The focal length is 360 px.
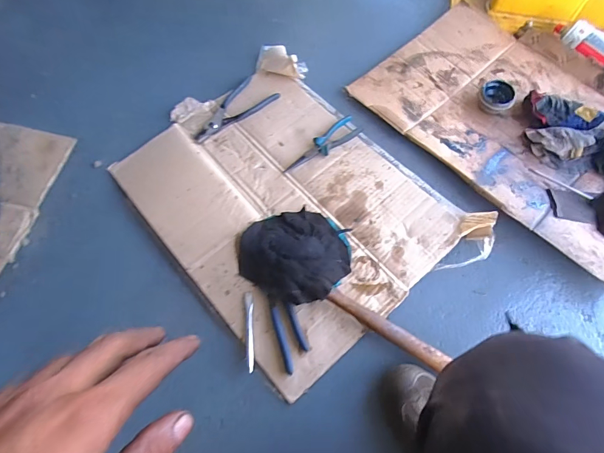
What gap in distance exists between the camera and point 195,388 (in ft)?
1.861

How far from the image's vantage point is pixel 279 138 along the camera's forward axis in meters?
0.764

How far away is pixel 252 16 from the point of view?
1000mm

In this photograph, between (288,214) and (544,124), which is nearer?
(288,214)

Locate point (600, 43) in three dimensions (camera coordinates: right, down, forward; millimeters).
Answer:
(654, -401, 781)

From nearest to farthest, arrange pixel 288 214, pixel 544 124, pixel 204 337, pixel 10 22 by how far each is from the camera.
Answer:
pixel 204 337 < pixel 288 214 < pixel 544 124 < pixel 10 22

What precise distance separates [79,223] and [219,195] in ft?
0.888

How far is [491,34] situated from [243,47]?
64.4 cm

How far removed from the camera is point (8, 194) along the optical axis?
73.8 centimetres

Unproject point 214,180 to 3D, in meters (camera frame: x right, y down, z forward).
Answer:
(-0.176, -0.094, 0.718)

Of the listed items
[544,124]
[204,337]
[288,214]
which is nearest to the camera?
[204,337]

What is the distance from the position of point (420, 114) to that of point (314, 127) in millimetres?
234

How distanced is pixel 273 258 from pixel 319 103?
39.5cm

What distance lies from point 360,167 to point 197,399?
51.2 centimetres

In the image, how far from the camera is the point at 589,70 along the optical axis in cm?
78.5

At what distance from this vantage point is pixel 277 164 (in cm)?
74.0

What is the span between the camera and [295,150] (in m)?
0.751

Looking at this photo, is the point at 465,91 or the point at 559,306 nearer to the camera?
the point at 559,306

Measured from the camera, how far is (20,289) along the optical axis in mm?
631

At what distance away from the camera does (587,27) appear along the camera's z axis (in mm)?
789

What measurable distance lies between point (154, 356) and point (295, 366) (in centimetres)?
40.5

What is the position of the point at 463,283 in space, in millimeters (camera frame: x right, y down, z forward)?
(291, 103, 641)
